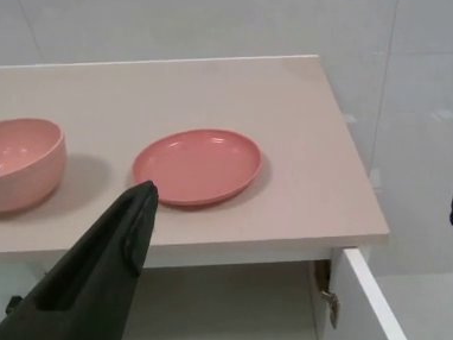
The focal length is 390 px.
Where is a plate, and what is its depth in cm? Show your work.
Pixel: (202, 163)
Edges: (133, 167), (260, 167)
Size in pixels = 260 - 133 = 127 px
Actual size ~ 16.6 cm
Distance = focal length * actual size / size in pixels = 390 * 16.6 / 127 = 51.0 cm
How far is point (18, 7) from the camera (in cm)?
78.5
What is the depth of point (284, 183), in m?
0.493
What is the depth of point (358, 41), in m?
0.860
